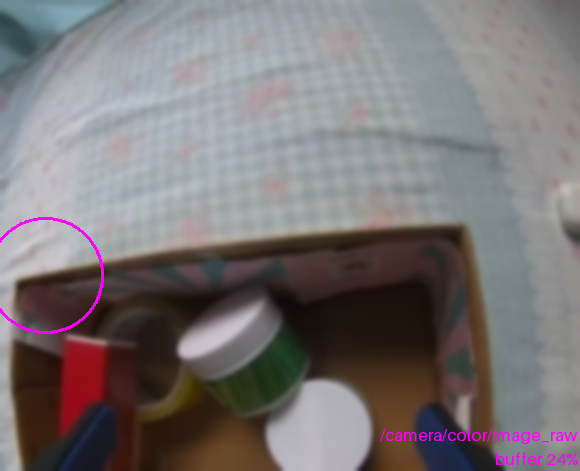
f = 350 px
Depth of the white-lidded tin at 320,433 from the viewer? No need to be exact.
Around 19 cm.
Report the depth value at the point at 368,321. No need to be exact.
Roughly 24 cm from the viewpoint.
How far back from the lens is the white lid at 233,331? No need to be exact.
Around 19 cm.
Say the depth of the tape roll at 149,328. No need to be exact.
Maybe 27 cm.
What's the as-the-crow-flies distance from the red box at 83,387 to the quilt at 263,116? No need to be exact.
27 cm
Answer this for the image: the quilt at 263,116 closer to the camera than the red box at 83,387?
no
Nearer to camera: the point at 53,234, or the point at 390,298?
the point at 390,298
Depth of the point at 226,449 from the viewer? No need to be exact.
It's about 23 cm away.
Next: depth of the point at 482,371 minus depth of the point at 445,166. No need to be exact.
Just about -13 cm.
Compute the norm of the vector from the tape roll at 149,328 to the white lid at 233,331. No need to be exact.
Straight line: 13 cm.
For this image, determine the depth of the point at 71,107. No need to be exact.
About 41 cm.
